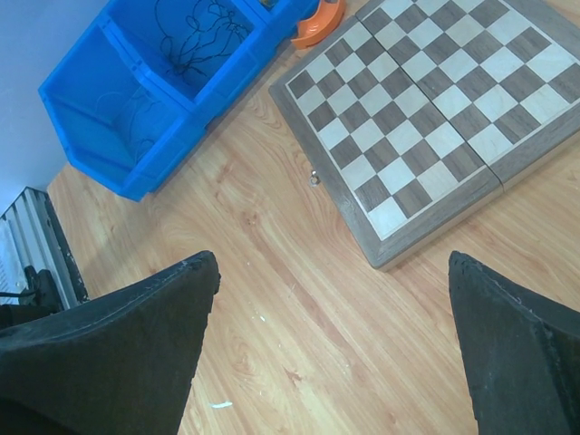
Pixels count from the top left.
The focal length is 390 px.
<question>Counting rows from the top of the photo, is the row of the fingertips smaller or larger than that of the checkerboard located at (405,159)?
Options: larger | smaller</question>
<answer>larger</answer>
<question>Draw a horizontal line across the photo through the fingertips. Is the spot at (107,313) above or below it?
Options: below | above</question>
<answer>below</answer>
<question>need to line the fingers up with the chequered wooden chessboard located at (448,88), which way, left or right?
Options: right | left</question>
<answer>right</answer>
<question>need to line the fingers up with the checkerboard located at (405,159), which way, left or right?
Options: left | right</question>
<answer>right</answer>
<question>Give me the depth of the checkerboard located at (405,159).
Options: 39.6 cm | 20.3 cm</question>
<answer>39.6 cm</answer>
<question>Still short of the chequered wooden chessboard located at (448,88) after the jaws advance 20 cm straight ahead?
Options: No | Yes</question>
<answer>Yes</answer>
